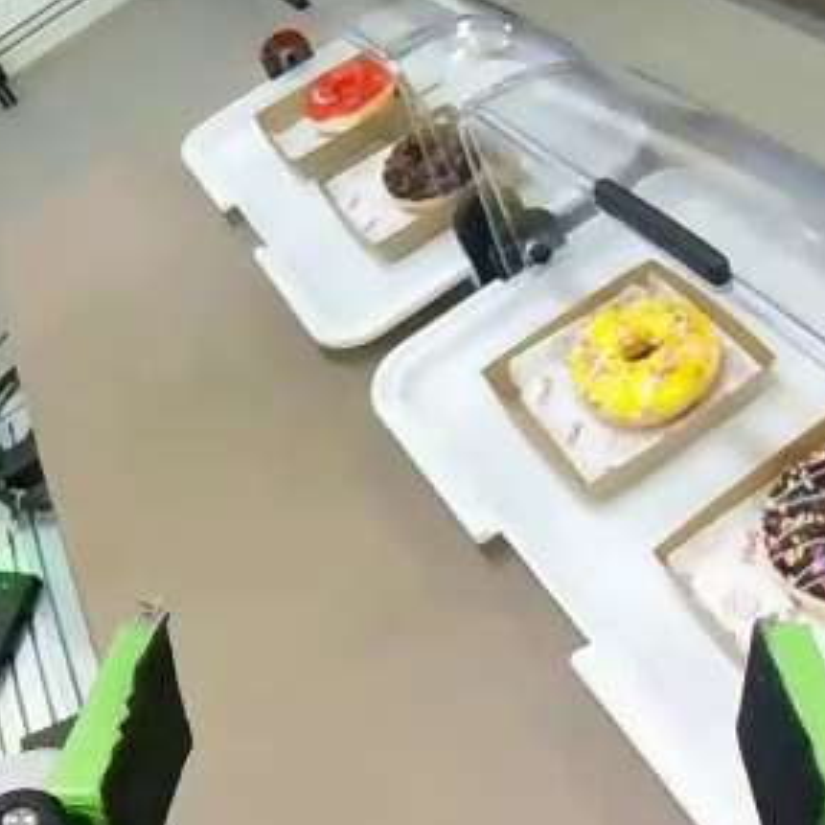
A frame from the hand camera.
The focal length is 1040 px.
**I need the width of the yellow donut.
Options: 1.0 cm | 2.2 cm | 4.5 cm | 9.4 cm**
9.4 cm

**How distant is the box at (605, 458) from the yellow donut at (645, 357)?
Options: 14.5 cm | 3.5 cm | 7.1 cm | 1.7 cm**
7.1 cm

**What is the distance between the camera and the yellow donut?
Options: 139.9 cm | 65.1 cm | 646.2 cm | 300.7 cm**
65.1 cm

